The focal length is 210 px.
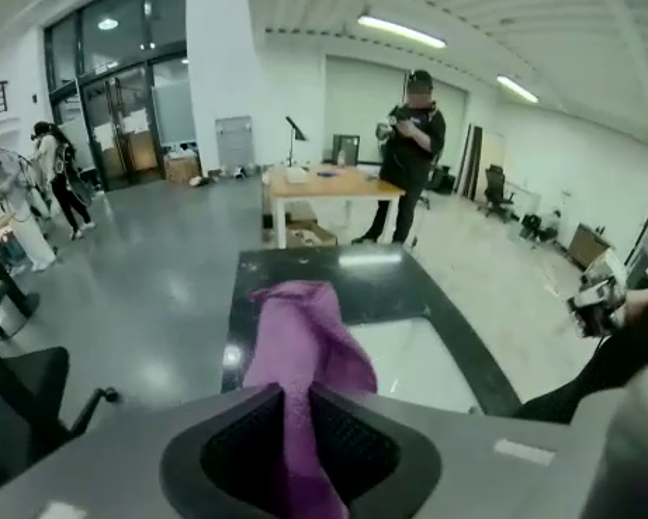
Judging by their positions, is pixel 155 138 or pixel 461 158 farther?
pixel 461 158

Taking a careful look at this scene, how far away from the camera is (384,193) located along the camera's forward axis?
1628mm

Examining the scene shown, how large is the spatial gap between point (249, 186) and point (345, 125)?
226.5 centimetres

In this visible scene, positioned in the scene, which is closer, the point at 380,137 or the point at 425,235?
the point at 380,137

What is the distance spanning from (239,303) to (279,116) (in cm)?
414.0

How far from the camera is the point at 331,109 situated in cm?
370.2

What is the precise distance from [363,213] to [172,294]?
255.6 centimetres

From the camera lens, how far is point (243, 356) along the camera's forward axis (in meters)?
0.318

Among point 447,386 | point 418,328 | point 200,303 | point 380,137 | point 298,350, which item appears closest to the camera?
point 298,350

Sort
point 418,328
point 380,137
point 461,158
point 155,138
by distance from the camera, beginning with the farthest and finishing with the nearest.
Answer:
point 461,158, point 155,138, point 380,137, point 418,328

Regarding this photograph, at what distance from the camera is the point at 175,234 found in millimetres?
1950

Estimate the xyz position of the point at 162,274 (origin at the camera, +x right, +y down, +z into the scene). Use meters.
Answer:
(-1.317, 0.104, 1.437)

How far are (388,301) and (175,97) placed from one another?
195.68 inches

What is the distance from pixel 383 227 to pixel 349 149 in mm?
2369

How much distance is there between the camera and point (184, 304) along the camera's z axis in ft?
4.057

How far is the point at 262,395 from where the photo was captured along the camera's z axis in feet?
0.262

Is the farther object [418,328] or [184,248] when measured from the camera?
[184,248]

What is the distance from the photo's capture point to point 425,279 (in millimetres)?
543

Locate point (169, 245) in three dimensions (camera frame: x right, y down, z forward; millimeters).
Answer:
(-1523, -171, 1781)

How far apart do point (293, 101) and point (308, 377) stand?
4.456m

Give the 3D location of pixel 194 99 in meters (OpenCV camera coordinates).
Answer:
(-2.151, -2.929, 2.891)

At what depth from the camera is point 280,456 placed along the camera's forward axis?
0.257ft

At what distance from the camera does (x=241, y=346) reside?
1.091ft
